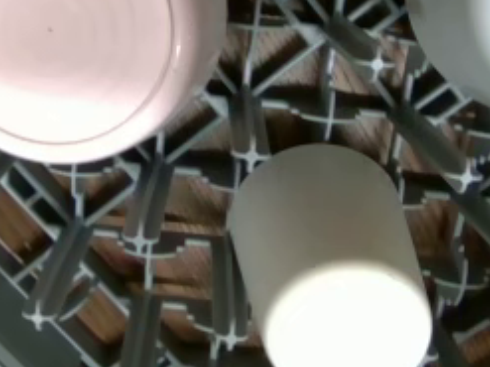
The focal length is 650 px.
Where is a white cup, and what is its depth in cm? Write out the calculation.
Location: (328, 258)
Edge pixels: (251, 297), (414, 247)
Apparent size = sqrt((414 - 251)**2 + (297 - 247)**2) = 170 px
True size ~ 6.0 cm
Depth = focal length * true size / apparent size = 650 * 6.0 / 170 = 22.9 cm
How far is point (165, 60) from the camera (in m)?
0.211
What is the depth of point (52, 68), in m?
0.213
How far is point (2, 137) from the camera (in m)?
0.222
